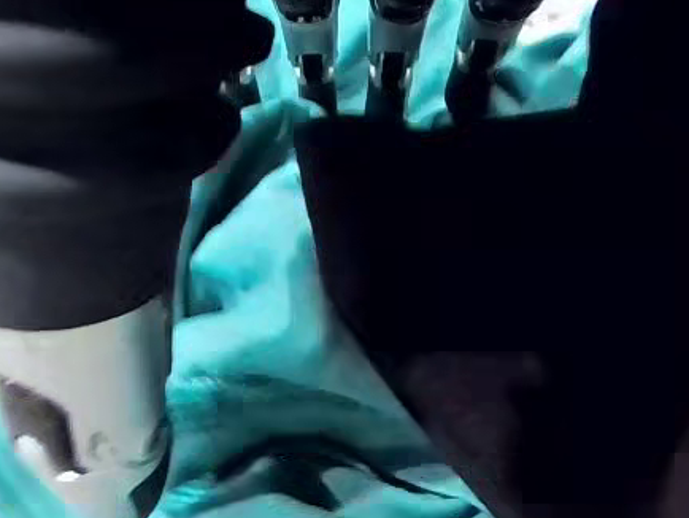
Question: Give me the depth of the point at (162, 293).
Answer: 0.071 m

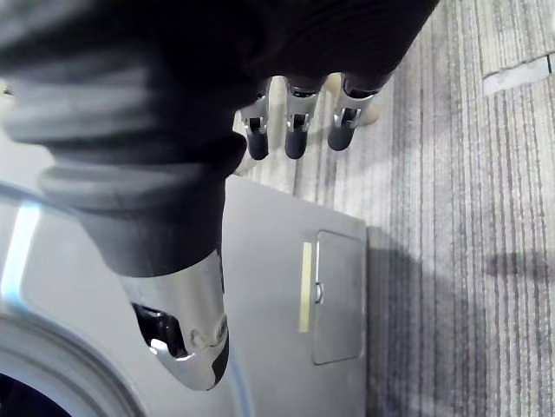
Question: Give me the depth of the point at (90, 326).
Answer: 0.152 m

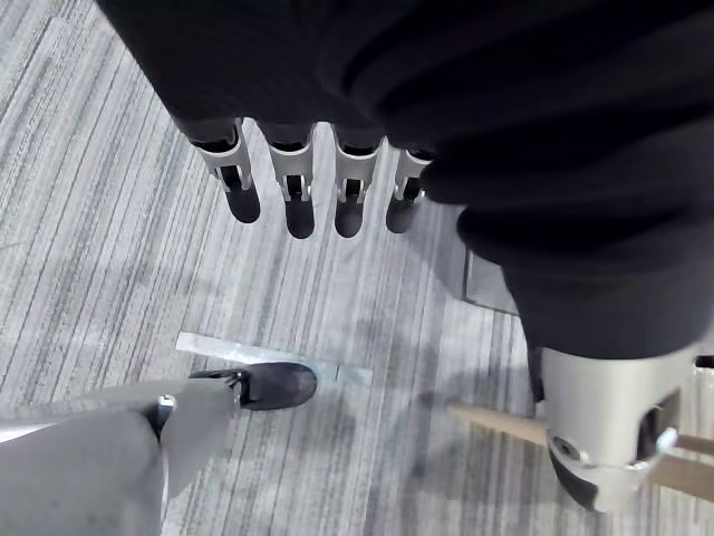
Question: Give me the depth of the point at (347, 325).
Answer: 0.578 m

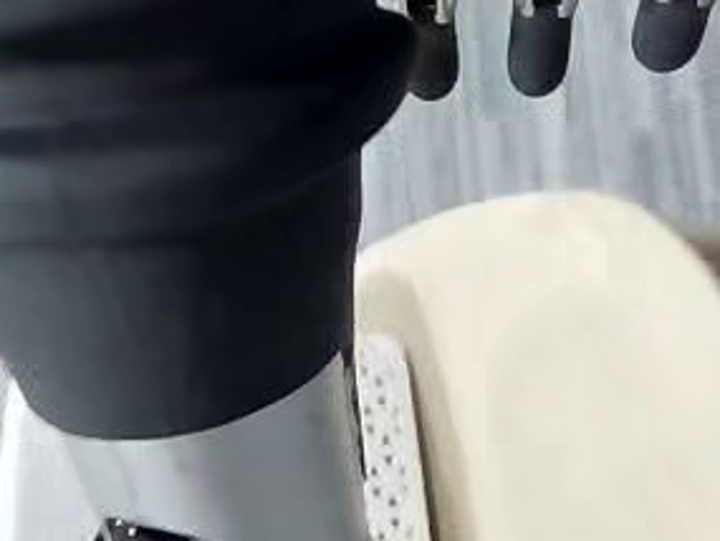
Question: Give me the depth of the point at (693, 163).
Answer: 0.736 m

